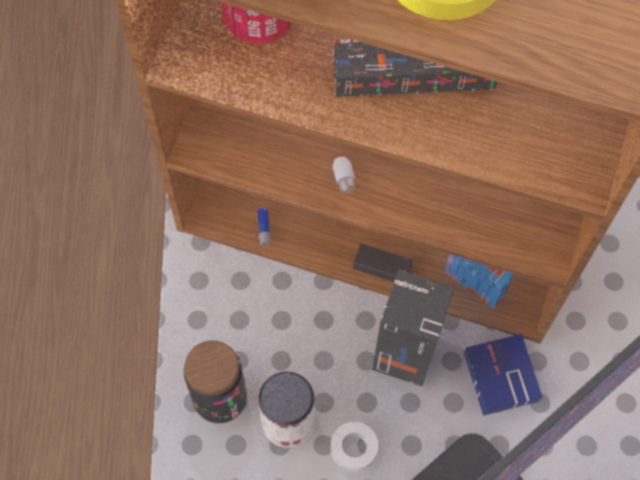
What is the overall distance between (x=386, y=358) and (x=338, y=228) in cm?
21.6

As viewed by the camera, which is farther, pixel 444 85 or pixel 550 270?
pixel 550 270

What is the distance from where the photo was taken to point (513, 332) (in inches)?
60.71

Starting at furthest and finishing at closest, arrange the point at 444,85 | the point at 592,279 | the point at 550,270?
the point at 592,279, the point at 550,270, the point at 444,85

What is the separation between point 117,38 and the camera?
281.9 cm

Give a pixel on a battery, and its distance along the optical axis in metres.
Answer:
(264, 227), 1.581 metres

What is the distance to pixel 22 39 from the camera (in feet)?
9.24

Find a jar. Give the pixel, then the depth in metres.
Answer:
[215, 381], 1.375 metres

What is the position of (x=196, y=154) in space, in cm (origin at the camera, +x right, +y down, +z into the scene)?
(-14.8, -10.2, 141.8)

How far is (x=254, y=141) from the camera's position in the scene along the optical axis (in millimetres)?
1425

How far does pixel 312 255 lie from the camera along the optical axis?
158.1 cm

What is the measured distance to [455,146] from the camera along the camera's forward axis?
120.3 centimetres

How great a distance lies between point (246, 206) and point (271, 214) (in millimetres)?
36

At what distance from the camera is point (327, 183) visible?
4.607ft

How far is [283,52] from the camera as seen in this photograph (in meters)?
1.24

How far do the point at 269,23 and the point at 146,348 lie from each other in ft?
4.68

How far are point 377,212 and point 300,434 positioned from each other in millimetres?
288

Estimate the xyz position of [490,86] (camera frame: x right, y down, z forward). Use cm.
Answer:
(17.6, -15.8, 122.1)

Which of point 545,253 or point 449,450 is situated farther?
point 449,450
